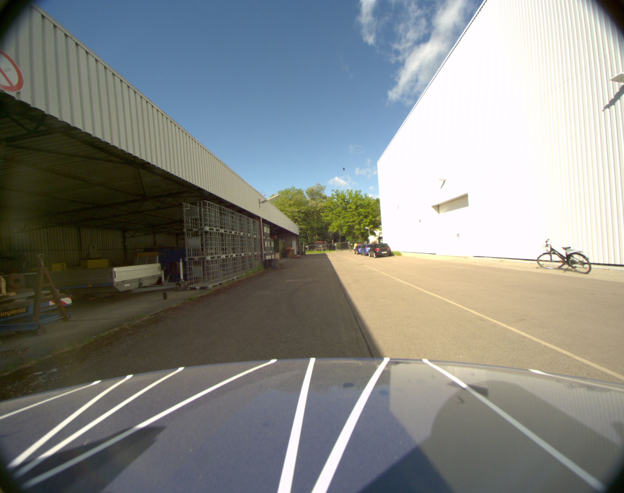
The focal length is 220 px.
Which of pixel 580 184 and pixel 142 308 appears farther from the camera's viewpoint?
pixel 580 184

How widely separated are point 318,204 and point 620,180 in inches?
2070

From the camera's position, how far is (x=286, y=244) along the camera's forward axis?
3491 cm

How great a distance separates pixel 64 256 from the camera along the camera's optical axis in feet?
52.1

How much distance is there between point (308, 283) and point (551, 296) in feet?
25.3

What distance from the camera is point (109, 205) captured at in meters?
13.2

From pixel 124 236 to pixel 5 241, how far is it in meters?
7.76

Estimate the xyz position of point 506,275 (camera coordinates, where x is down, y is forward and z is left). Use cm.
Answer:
(103, 861, -760)

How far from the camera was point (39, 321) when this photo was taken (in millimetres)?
4015

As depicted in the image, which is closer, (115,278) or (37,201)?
(115,278)

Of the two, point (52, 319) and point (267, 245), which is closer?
point (52, 319)

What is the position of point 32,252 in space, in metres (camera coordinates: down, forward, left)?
(0.23, 14.14, 18.09)

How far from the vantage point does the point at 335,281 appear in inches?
399

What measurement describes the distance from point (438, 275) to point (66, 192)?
1781 cm

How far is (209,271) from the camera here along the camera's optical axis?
960cm

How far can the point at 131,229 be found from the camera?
69.2ft

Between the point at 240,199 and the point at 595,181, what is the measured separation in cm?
1476

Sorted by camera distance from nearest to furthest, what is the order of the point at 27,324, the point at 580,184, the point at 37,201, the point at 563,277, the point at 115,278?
1. the point at 27,324
2. the point at 115,278
3. the point at 563,277
4. the point at 580,184
5. the point at 37,201

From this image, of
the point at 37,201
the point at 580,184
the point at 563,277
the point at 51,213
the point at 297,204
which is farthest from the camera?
the point at 297,204

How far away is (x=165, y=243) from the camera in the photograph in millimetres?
26234

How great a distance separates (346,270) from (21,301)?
1268 cm

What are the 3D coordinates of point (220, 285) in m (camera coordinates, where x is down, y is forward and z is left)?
(1.54, 9.32, 3.96)

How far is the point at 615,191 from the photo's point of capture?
7.31 meters
